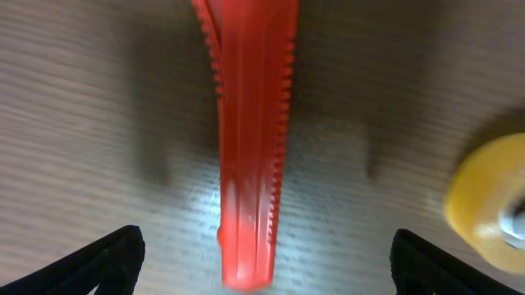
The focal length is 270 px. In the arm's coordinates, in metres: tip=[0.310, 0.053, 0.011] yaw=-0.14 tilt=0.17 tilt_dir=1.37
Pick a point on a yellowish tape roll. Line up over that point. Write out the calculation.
Yellowish tape roll: at (486, 197)
Where the gripper would land: (261, 221)
Gap right in the image ≈ 0.089 m
Gap up in the image ≈ 0.011 m
Image right, in the arm's axes = (cos(yaw), sin(yaw)) = (cos(-0.14), sin(-0.14)) = (0.990, -0.140)
Image up, in the arm's axes = (-sin(yaw), cos(yaw)) = (0.140, 0.990)
Move = gap right × image right + gap up × image up = 0.089 × (0.990, -0.140) + 0.011 × (0.140, 0.990) = (0.090, -0.002) m
Goal = tip + move = (0.310, 0.053) + (0.090, -0.002) = (0.400, 0.051) m
Distance to move = √(0.090² + (-0.002)²) = 0.090 m
Lined up before moving (within 0.02 m)? 0.090 ≥ 0.02, so no
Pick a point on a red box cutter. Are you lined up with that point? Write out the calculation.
Red box cutter: at (248, 25)
Where the gripper would land: (261, 221)
Gap right in the image ≈ -0.005 m
Gap up in the image ≈ 0.072 m
Image right, in the arm's axes = (cos(yaw), sin(yaw)) = (cos(-0.14), sin(-0.14)) = (0.990, -0.140)
Image up, in the arm's axes = (-sin(yaw), cos(yaw)) = (0.140, 0.990)
Move = gap right × image right + gap up × image up = -0.005 × (0.990, -0.140) + 0.072 × (0.140, 0.990) = (0.005, 0.072) m
Goal = tip + move = (0.310, 0.053) + (0.005, 0.072) = (0.315, 0.125) m
Distance to move = √(0.005² + 0.072²) = 0.072 m
Lined up (within 0.02 m)? 0.072 ≥ 0.02, so no
